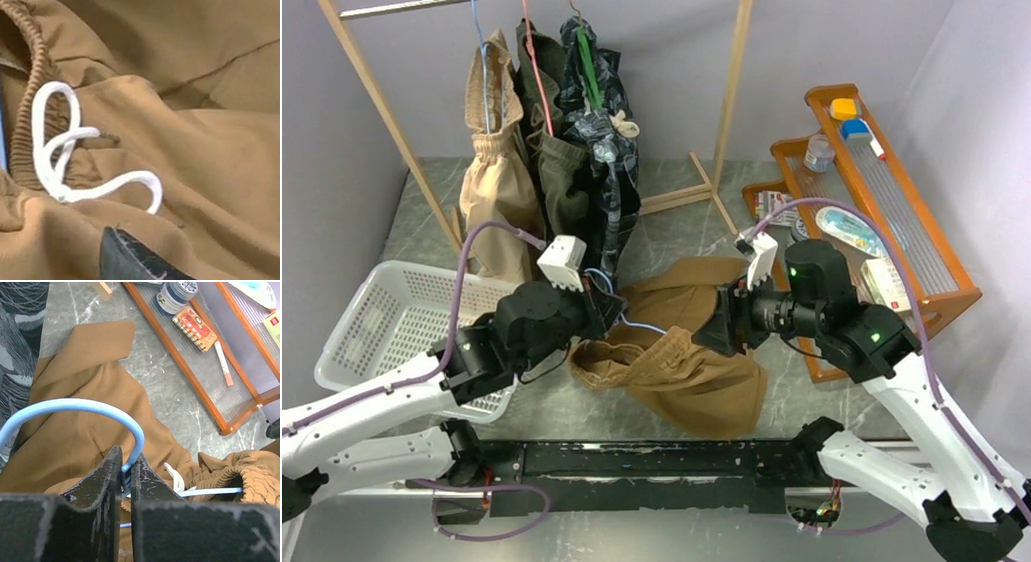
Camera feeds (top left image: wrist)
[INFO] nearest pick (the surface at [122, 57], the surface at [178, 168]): the surface at [178, 168]
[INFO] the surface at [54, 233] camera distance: 182mm
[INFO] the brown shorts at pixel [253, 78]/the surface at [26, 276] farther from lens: the brown shorts at pixel [253, 78]
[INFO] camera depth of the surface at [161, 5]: 374mm
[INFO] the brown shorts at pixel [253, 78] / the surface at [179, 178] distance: 85mm
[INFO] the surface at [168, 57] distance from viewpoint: 373mm
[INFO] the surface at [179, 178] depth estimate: 320mm
